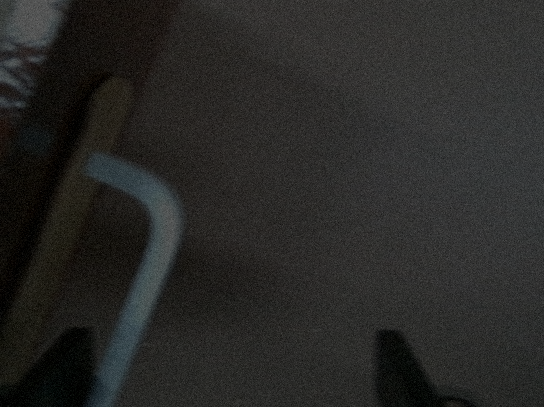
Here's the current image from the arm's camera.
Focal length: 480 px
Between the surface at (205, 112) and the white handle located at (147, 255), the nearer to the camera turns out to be the white handle located at (147, 255).
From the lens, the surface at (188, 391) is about 11.3 inches away.
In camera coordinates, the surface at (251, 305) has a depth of 11.1 inches.
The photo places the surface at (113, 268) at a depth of 11.0 inches.
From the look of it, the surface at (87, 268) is 10.9 inches from the camera.
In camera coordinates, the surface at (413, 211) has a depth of 10.9 inches.
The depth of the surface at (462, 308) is 11.1 inches.
